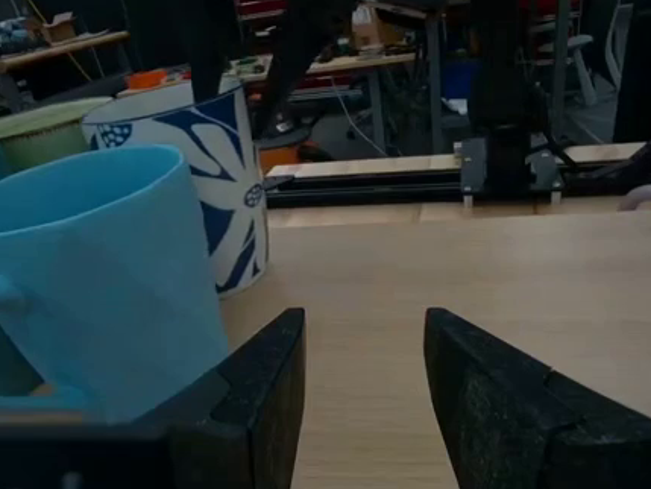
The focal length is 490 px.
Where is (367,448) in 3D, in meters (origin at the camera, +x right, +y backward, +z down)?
(0.015, -0.171, 0.072)

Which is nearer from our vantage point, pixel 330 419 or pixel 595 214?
pixel 330 419

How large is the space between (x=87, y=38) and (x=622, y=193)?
3.848 meters

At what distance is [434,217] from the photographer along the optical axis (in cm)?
63.5

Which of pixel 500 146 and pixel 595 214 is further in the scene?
pixel 500 146

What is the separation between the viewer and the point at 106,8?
3589 millimetres

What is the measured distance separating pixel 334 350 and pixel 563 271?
126mm

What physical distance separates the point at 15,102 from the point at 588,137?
357.3 centimetres

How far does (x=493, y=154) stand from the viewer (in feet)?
2.063

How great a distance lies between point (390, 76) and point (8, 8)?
9.648 ft

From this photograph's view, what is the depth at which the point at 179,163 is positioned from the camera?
18.3cm

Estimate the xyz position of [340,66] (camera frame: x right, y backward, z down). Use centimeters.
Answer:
(8.4, -273.3, -98.9)

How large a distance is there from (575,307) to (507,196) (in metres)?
0.444

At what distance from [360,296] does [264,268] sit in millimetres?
67

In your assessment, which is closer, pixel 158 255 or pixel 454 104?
pixel 158 255

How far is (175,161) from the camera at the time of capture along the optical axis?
0.197m

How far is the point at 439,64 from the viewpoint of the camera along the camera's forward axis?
8.735 feet

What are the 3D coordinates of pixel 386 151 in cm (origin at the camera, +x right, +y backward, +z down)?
(40.6, -329.7, -62.3)

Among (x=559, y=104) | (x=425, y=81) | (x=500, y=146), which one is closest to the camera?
(x=500, y=146)

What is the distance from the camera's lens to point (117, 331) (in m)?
0.172

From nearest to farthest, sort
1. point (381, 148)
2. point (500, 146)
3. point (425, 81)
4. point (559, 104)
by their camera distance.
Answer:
1. point (500, 146)
2. point (559, 104)
3. point (425, 81)
4. point (381, 148)

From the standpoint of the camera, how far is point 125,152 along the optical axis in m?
0.218

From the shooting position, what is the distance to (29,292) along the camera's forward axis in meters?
0.156
